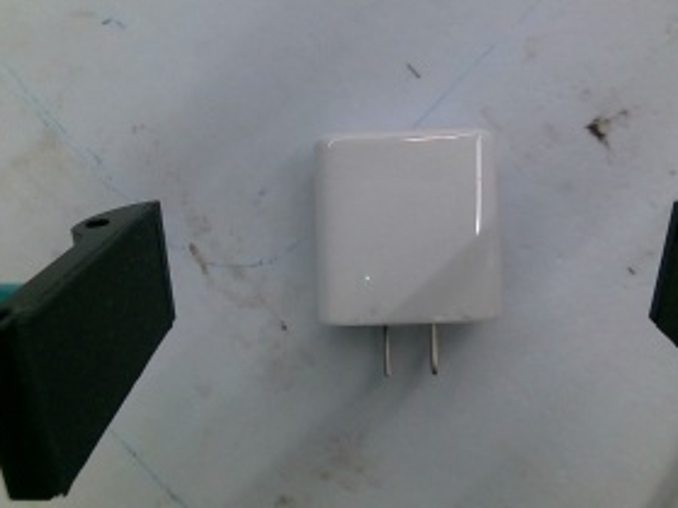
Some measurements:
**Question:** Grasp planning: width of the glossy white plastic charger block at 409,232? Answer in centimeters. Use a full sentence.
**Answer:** For the glossy white plastic charger block at 409,232, the width is 4.4 cm.

